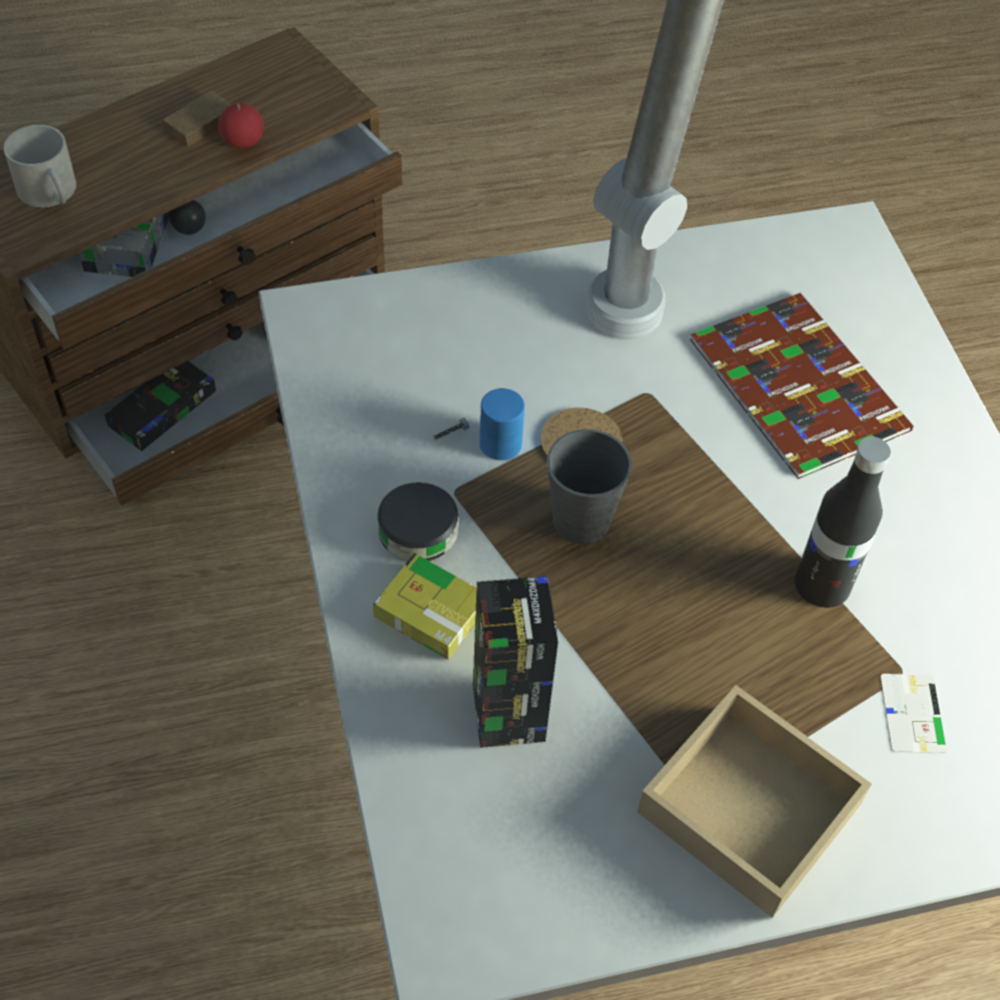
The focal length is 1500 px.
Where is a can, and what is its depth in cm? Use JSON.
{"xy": [418, 521], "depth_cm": 157.0}
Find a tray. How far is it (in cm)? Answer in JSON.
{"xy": [753, 799], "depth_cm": 143.3}
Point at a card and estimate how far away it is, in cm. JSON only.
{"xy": [913, 713], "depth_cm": 149.5}
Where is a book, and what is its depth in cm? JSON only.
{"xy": [800, 384], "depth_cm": 173.0}
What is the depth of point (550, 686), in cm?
137.3
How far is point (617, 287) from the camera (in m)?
1.734
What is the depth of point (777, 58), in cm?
323.2
